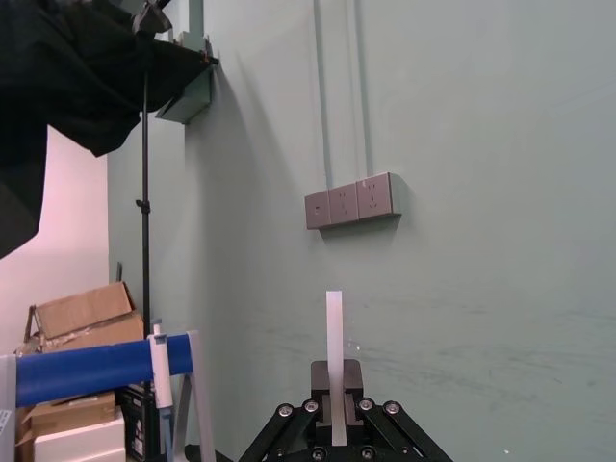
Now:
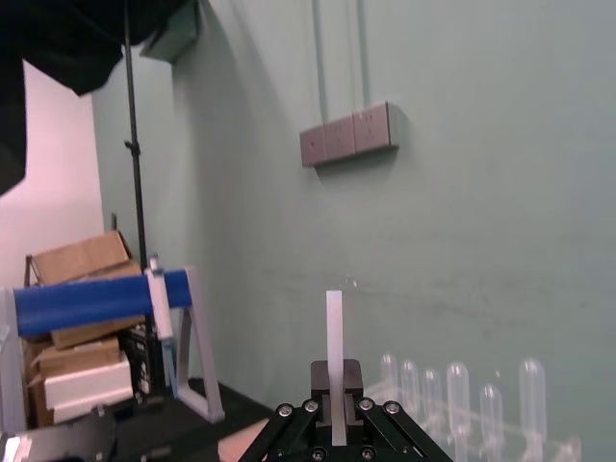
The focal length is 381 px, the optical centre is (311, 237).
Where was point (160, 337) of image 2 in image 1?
[158, 405]
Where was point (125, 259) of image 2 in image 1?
[128, 311]
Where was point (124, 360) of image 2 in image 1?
[119, 417]
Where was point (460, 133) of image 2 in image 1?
[460, 205]
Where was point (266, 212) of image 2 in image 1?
[270, 271]
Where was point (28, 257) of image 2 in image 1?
[32, 307]
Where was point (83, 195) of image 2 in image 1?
[91, 245]
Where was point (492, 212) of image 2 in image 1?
[493, 283]
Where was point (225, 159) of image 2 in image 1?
[232, 217]
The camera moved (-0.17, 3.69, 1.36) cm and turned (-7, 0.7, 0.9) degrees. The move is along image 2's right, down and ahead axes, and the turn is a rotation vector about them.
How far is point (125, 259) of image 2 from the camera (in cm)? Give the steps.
Match in image 1: (128, 311)
Lens distortion: small
Without the rotation = (128, 311) rotated by (7, -0.7, -0.9) degrees = (126, 267)
Disparity in y = 267 - 259 = 8 px, too small to triangulate
Depth by eye ≈ 170.7 cm
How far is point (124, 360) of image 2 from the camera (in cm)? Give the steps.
Match in image 1: (119, 417)
Lens distortion: small
Without the rotation = (119, 417) rotated by (7, -0.7, -0.9) degrees = (125, 367)
Disparity in y = 367 - 360 = 7 px, too small to triangulate
Depth by eye ≈ 162.6 cm
